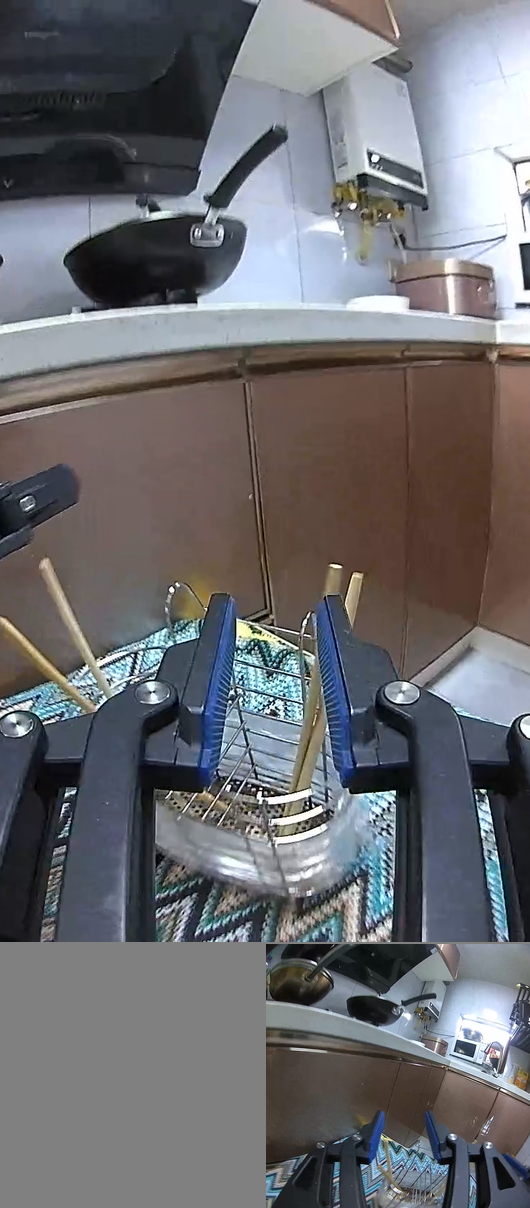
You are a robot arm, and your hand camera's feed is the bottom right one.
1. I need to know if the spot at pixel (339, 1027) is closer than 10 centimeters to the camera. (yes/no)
no
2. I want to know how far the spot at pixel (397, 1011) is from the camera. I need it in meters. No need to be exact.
0.55 meters
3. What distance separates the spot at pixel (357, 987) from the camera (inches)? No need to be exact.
28 inches
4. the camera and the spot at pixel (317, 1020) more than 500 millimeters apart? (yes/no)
no
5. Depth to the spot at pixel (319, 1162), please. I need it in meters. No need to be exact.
0.05 meters
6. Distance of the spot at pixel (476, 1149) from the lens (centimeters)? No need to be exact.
6 centimeters
